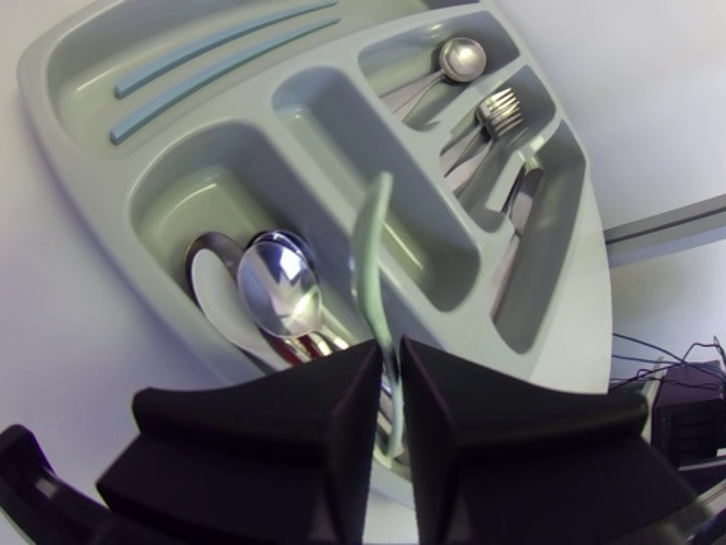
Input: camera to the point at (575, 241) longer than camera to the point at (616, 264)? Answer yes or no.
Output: No
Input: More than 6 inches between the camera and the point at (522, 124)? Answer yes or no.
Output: Yes
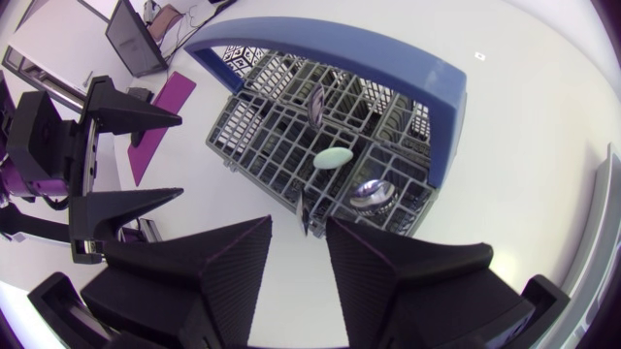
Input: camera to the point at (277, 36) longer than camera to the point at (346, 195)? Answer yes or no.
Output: No
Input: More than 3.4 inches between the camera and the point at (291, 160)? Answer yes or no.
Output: Yes
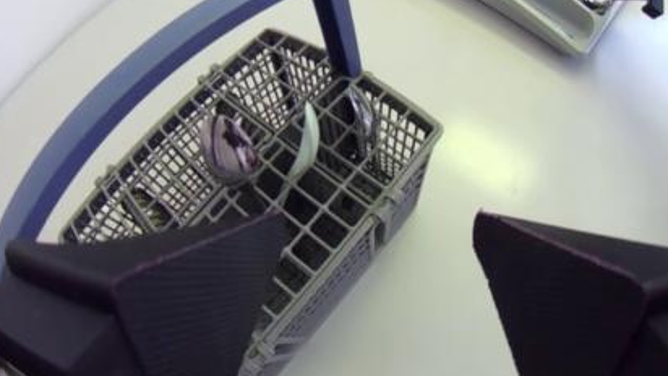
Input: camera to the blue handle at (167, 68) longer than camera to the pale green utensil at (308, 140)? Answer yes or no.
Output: No
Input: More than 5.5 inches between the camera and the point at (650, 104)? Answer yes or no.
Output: Yes
